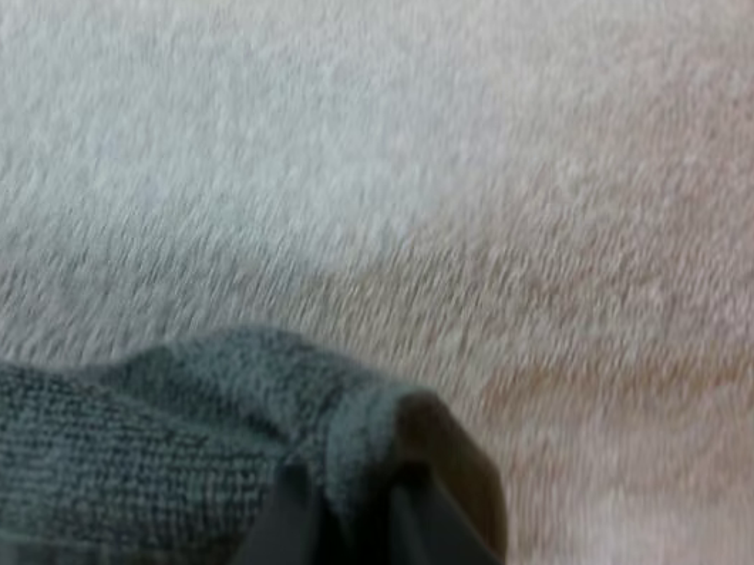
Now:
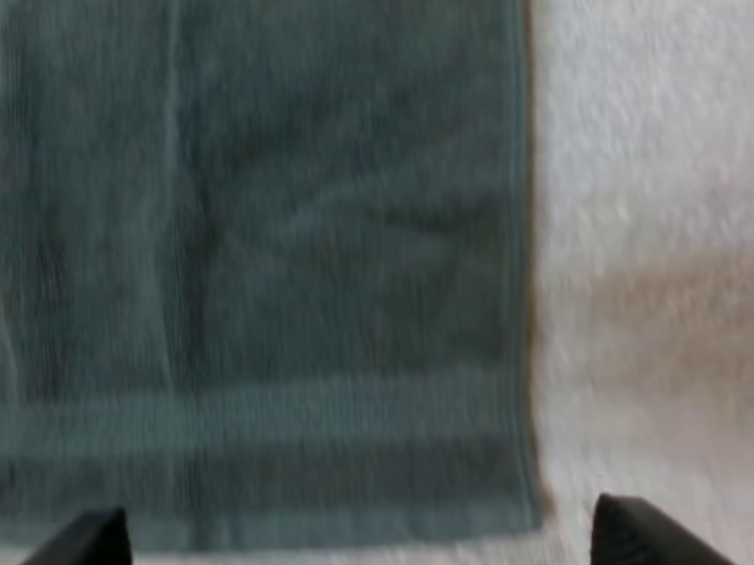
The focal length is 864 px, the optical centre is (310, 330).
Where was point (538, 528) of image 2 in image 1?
out of view
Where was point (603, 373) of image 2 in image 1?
[647, 522]
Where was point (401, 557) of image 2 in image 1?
out of view
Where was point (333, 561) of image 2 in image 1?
out of view
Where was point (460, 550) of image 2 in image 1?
out of view
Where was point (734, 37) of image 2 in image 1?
out of view
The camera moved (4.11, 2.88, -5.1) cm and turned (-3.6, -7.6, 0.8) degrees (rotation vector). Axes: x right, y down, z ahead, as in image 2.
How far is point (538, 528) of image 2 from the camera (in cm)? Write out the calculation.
Same point in image 1: out of view, so can't triangulate
Estimated depth: about 33.9 cm
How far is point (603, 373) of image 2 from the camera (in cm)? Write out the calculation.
Same point in image 1: (647, 522)
Lens distortion: small
Without the rotation = (647, 522) rotated by (3.6, 7.6, -0.8) degrees = (784, 470)
Parallax in x = 784 - 603 = 181 px
Pixels from centre = 784 - 310 = 474 px
Depth = (focal length * move right - pixels from centre * move ahead) / parallax = (864 * 4.11 - 474 * (-5.1)) / 181 = (3551.04 - (-2417.4)) / 181 = 5968.44 / 181 = 33.0 cm
